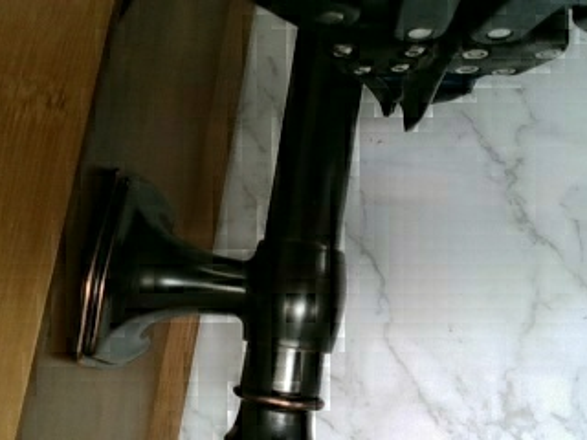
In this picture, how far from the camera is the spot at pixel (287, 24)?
23.8 cm.
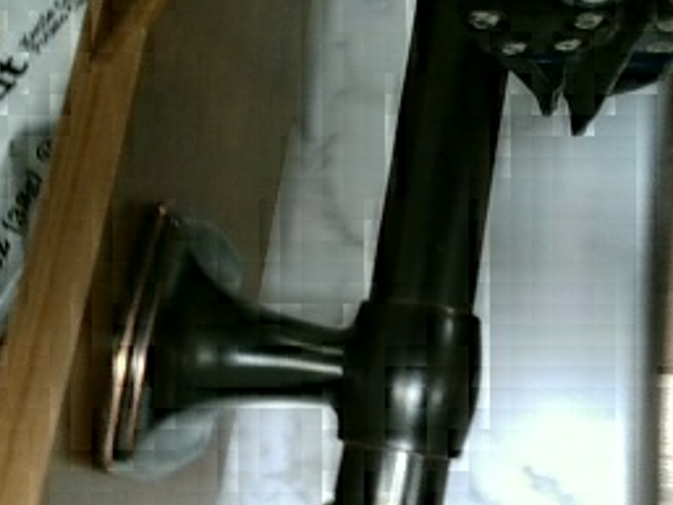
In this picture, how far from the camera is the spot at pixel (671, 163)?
22.2 cm.
